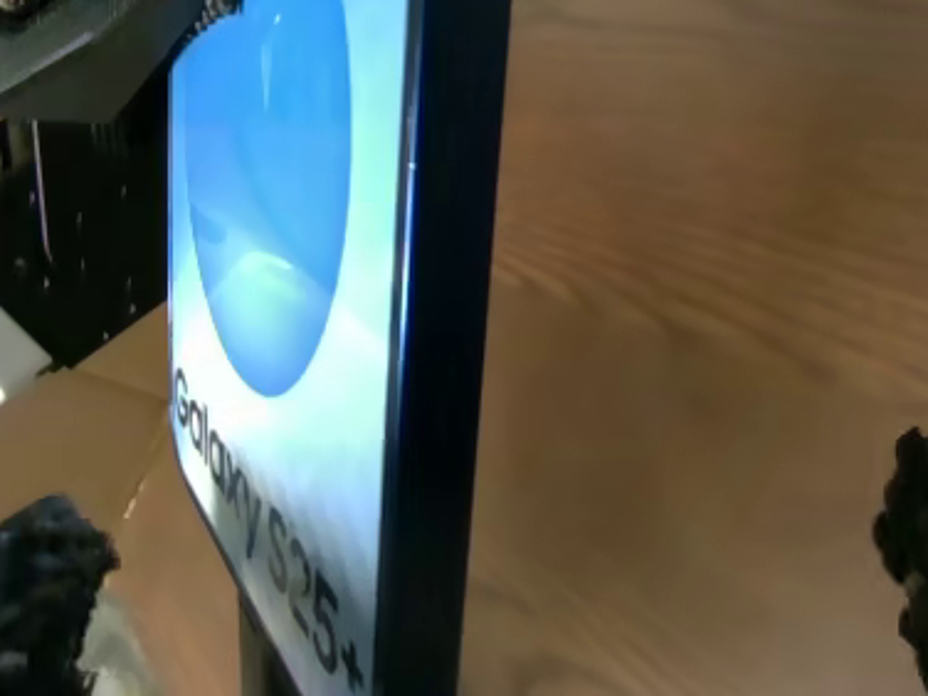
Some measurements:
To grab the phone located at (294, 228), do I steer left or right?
left
